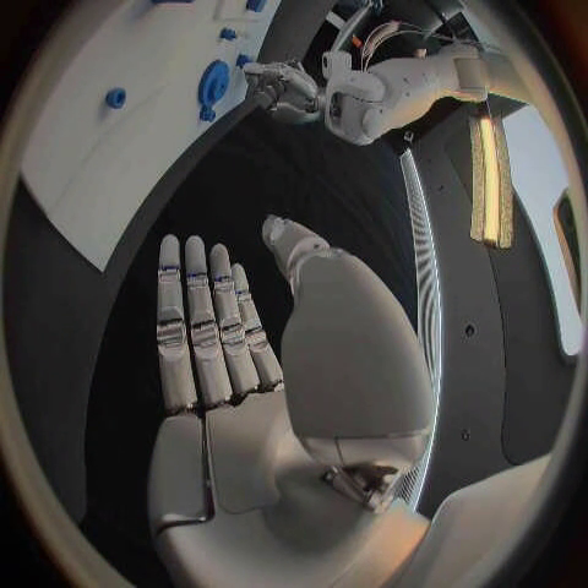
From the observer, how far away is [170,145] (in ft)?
0.526
